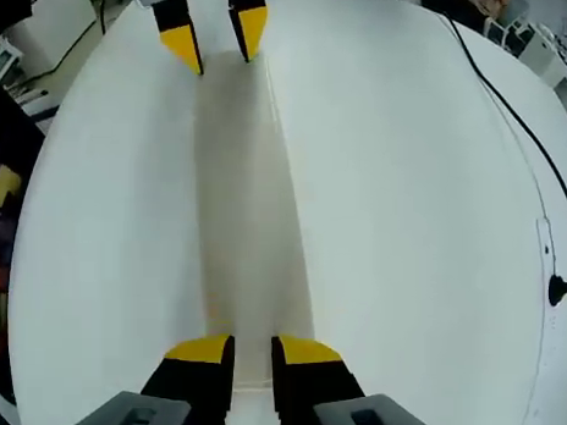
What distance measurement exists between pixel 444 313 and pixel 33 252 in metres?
0.344

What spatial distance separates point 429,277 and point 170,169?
8.26 inches

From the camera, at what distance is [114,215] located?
0.162 meters

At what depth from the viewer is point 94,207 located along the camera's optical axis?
0.163m

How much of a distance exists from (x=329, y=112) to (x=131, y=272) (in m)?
0.198

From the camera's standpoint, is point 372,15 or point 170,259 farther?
point 372,15

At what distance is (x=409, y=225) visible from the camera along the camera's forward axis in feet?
0.583

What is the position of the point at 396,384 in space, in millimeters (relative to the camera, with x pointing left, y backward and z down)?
(-84, -139, 118)

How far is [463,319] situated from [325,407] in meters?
0.172

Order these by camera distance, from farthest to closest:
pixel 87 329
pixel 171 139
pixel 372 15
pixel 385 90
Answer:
1. pixel 372 15
2. pixel 385 90
3. pixel 171 139
4. pixel 87 329

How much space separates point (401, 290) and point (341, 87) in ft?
0.593

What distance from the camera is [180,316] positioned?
0.145 metres

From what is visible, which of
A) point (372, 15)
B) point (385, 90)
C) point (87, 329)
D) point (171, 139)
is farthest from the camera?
point (372, 15)

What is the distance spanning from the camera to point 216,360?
0.253 feet

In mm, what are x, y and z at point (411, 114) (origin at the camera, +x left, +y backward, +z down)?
(-126, -216, -95)

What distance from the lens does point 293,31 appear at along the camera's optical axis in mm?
247

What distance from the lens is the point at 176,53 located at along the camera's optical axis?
0.142m

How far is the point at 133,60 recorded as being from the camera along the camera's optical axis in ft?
0.722

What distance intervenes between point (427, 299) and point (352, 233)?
0.077m

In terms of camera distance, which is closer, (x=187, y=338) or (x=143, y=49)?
(x=187, y=338)

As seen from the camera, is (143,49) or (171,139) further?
(143,49)

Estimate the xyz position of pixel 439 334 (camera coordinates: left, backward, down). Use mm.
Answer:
(-120, -152, 89)

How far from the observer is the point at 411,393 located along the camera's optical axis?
0.448ft
